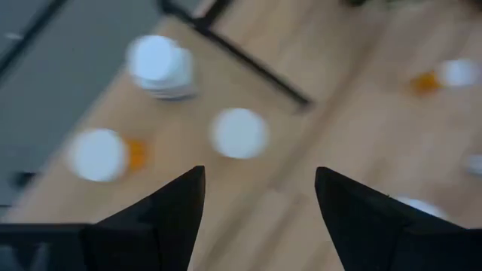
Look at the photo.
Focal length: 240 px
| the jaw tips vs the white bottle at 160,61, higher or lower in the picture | lower |
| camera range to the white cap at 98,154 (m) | 0.205 |
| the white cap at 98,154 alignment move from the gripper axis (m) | 0.133 to the left; 0.028 down |
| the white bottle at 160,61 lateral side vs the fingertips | left |
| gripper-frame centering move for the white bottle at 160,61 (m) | 0.078 to the left; 0.046 up |
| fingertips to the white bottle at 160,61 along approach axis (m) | 0.109 |
